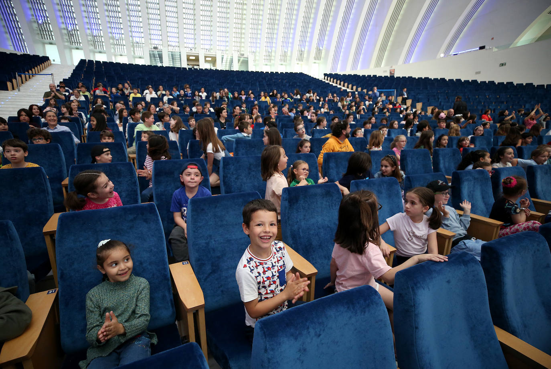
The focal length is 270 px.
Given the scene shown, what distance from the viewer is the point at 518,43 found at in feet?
38.5

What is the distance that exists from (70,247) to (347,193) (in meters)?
1.83

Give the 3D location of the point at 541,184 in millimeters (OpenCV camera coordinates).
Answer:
(2673, 4, 2738)

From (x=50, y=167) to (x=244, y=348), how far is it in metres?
2.67

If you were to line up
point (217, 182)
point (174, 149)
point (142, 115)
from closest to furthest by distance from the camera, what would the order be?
point (217, 182) < point (174, 149) < point (142, 115)

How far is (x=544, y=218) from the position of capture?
87.4 inches

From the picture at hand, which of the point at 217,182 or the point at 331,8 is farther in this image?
the point at 331,8

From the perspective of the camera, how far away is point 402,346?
85 cm

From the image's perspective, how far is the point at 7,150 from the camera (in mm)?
2098

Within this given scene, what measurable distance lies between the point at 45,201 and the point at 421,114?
9.59 m

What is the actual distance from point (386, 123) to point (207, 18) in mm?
18870

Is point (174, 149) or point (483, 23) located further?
point (483, 23)

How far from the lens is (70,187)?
2029 millimetres

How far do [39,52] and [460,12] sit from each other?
78.7 feet

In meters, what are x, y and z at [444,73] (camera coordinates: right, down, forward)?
(8.68, -5.67, 13.96)

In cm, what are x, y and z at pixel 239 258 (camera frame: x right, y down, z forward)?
(-20, 40, 149)

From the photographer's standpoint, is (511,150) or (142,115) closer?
(511,150)

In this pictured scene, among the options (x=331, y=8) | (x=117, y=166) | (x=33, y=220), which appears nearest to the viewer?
(x=33, y=220)

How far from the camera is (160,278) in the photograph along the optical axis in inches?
50.0

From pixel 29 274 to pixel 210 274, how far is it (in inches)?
37.5

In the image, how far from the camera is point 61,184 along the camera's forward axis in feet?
7.29

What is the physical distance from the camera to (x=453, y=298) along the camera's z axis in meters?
0.90

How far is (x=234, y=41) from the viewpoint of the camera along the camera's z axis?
21.3 metres
